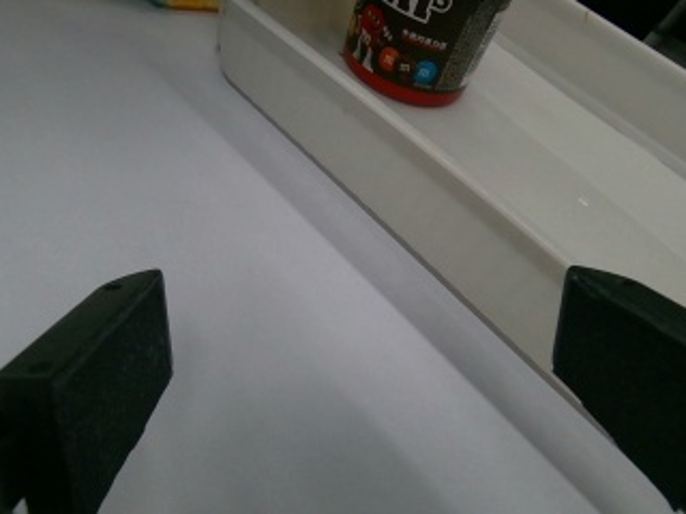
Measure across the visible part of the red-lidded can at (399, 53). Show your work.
Physical size ≈ 6.4 cm
Opposite edges: (344, 53), (483, 53)
Size in the image = 483 - 344 = 139 px
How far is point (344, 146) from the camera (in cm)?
16.3
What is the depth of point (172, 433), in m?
0.111
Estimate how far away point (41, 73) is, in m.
0.170
